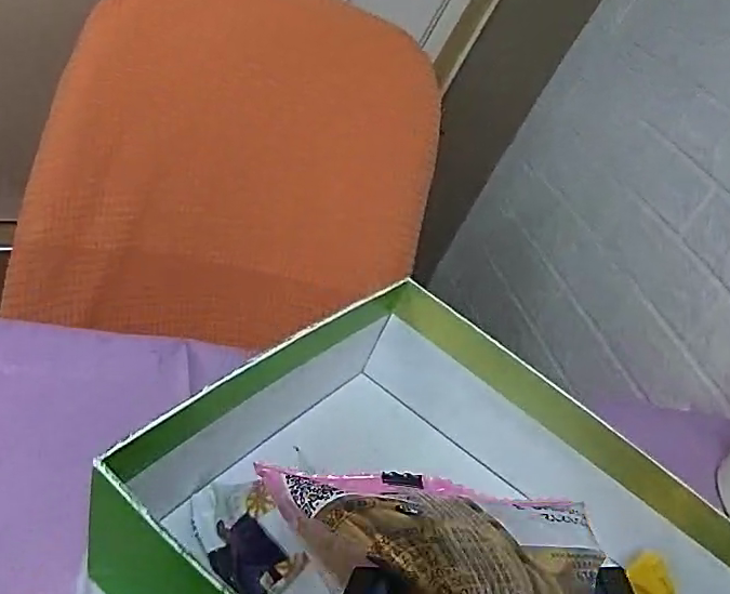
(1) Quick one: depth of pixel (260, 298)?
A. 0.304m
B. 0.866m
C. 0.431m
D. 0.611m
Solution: D
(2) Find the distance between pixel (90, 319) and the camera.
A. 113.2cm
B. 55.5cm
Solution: B
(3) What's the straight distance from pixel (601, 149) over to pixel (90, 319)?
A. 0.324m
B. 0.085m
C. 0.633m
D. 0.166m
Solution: C
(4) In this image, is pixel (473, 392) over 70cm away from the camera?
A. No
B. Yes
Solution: A
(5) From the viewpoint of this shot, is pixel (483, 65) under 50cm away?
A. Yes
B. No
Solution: B
